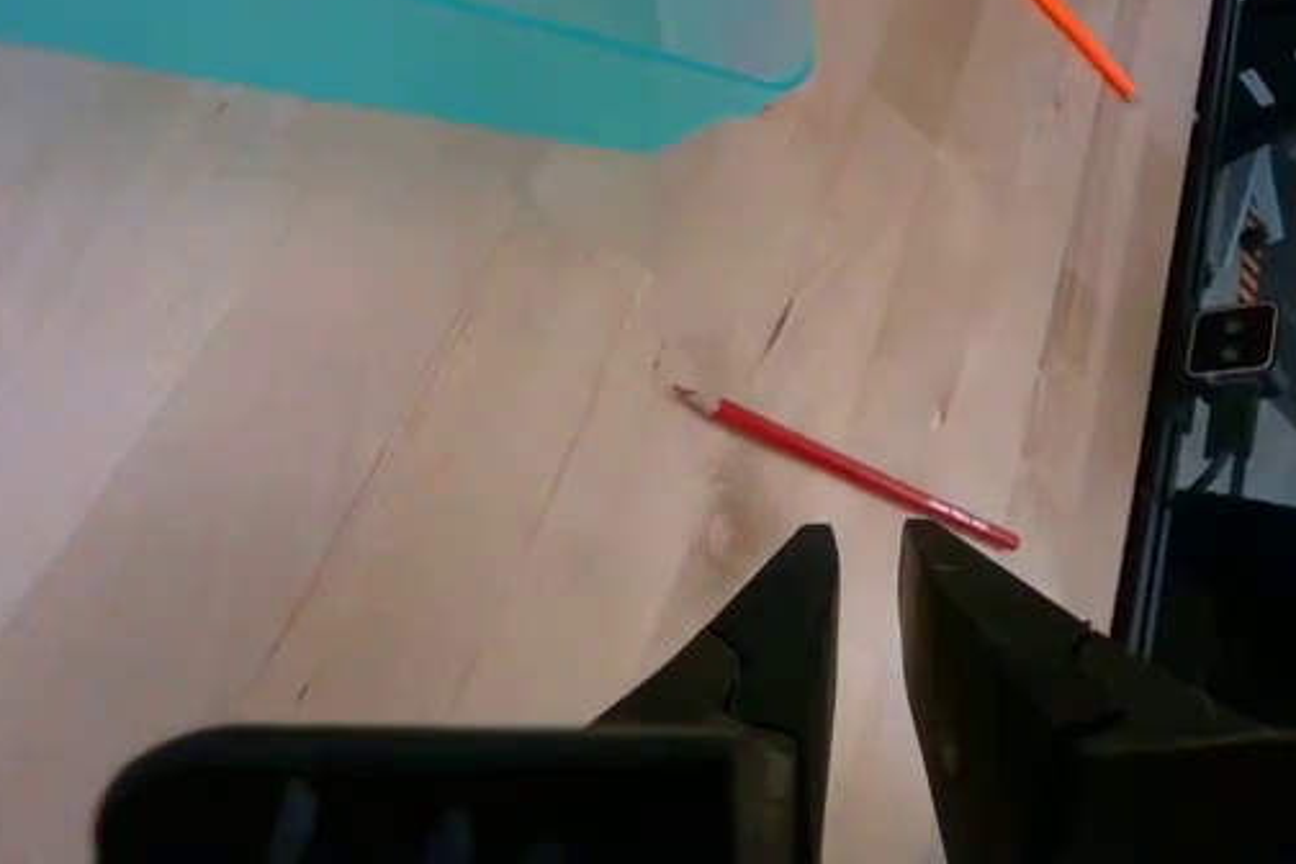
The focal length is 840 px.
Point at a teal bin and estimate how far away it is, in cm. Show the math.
Position in the image: (605, 42)
Edge pixels: (32, 45), (811, 45)
Size in the image = 811 − 32 = 779 px
Actual size ≈ 18.7 cm
Distance from the camera = focal length × actual size / size in the image = 840 × 18.7 / 779 = 20.2 cm
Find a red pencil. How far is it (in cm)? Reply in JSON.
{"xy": [721, 410], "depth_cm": 28.4}
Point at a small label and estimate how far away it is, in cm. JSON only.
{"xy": [1258, 93], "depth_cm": 76.5}
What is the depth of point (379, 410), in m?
0.22
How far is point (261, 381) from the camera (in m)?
0.20
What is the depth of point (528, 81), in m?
0.22
